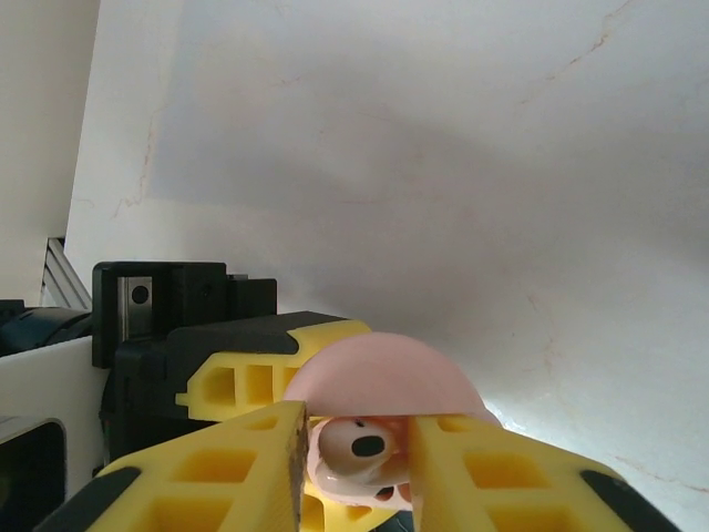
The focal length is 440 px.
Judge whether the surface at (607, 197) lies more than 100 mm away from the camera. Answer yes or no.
yes
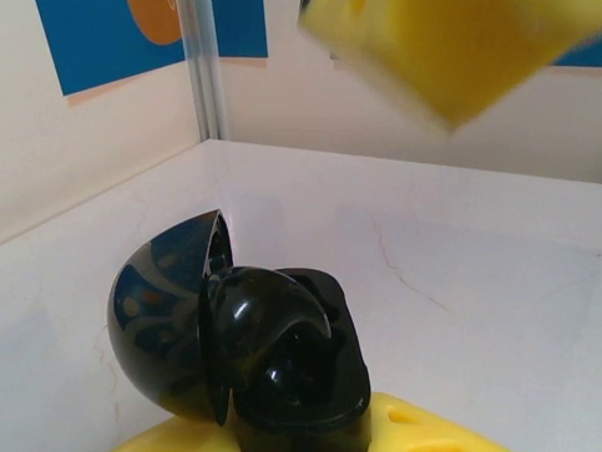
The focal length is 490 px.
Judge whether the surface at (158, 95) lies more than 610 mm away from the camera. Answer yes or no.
yes
